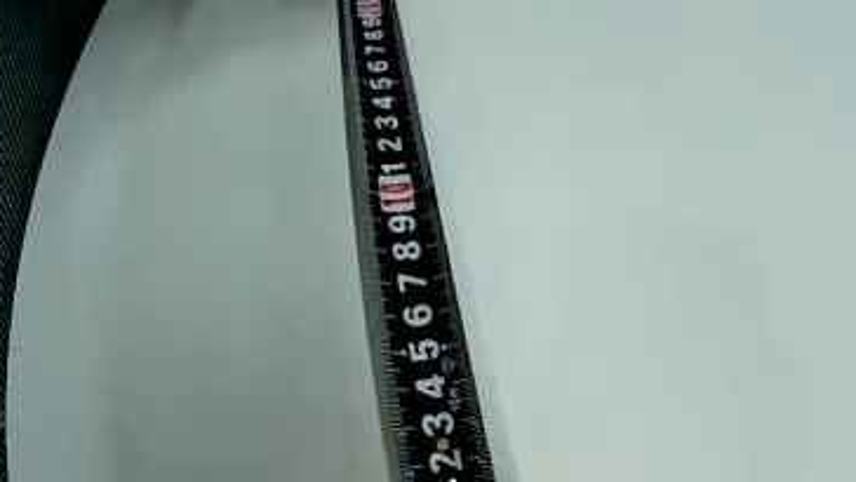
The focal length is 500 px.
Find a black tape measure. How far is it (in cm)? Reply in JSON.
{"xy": [426, 389], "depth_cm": 11.8}
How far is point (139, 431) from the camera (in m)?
0.13
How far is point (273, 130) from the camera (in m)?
0.17
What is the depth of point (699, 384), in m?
0.13
